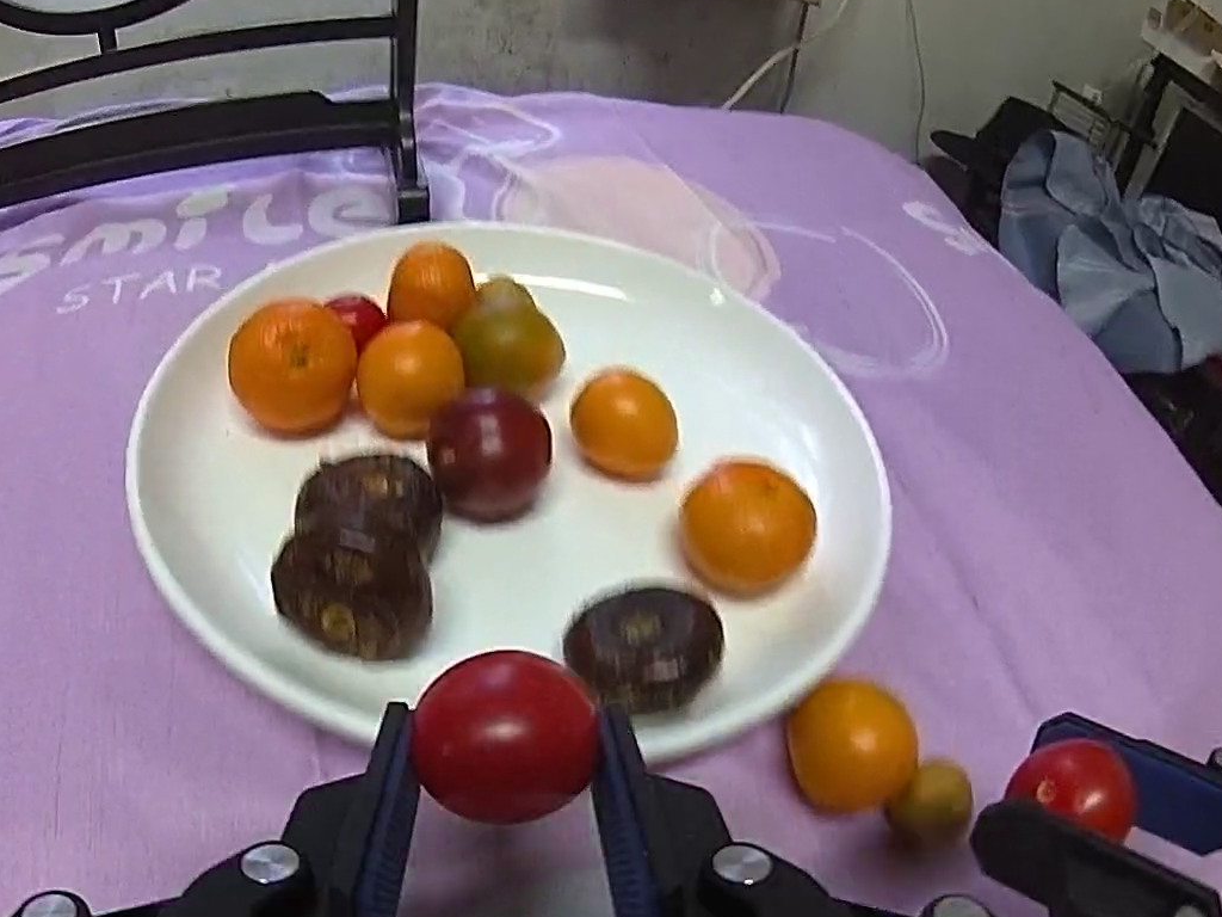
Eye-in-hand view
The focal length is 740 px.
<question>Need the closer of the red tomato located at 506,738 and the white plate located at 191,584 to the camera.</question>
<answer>red tomato</answer>
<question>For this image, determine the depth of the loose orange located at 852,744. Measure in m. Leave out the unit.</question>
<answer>0.172</answer>
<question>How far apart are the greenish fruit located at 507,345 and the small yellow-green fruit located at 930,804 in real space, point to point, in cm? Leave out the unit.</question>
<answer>20.3</answer>
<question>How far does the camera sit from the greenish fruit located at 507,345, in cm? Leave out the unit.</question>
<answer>25.4</answer>
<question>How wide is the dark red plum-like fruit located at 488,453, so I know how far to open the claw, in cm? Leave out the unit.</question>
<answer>3.8</answer>
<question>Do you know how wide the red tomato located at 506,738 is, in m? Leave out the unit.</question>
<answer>0.028</answer>
